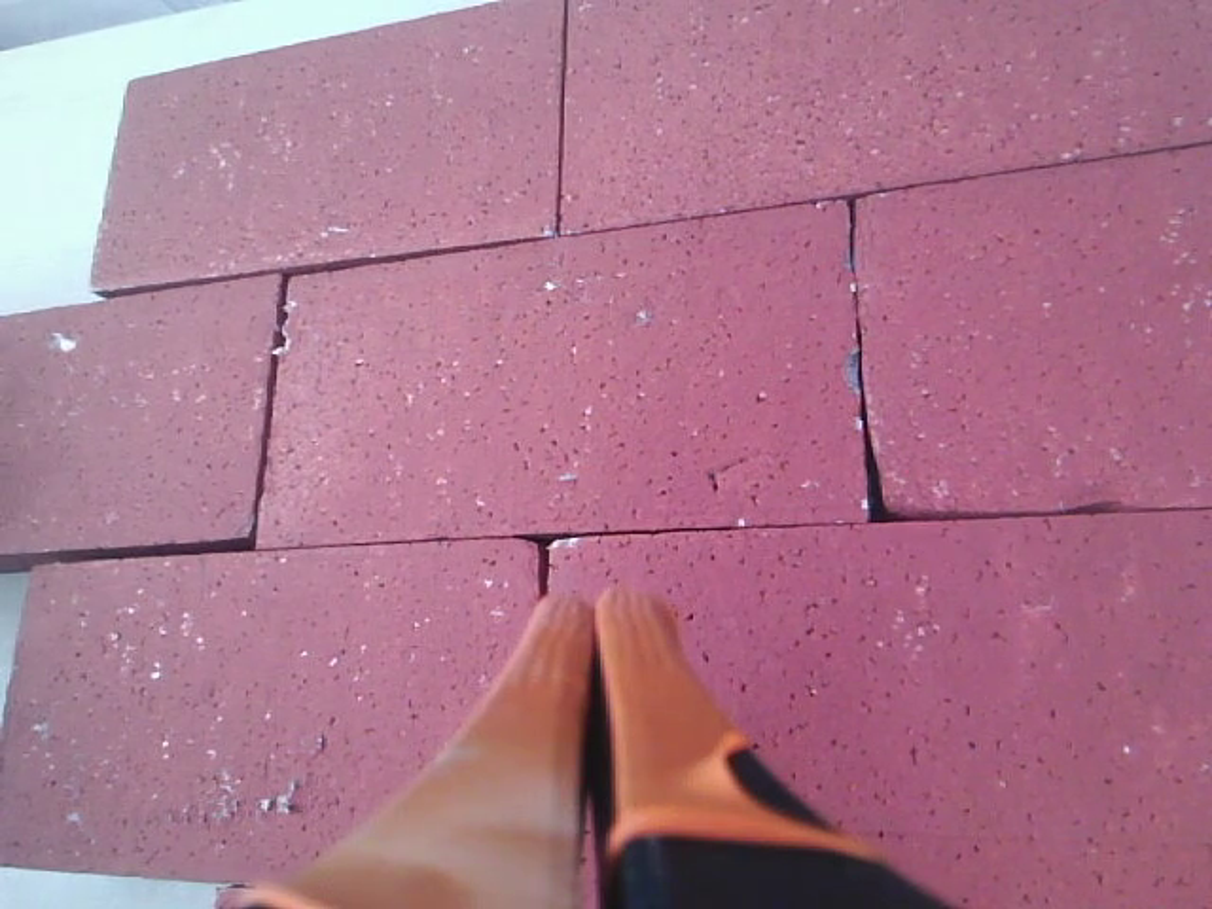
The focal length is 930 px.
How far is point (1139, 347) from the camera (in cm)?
29.3
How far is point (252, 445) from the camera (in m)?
0.391
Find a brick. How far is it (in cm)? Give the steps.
Pixel: (1036, 303)
Endpoints: (1033, 173), (1046, 510)
Size in the image = √((1046 - 1033)² + (510 - 173)²) = 337 px
True size ≈ 11.5 cm
Depth = focal length × true size / size in the image = 930 × 11.5 / 337 = 31.7 cm
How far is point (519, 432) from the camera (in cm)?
35.4
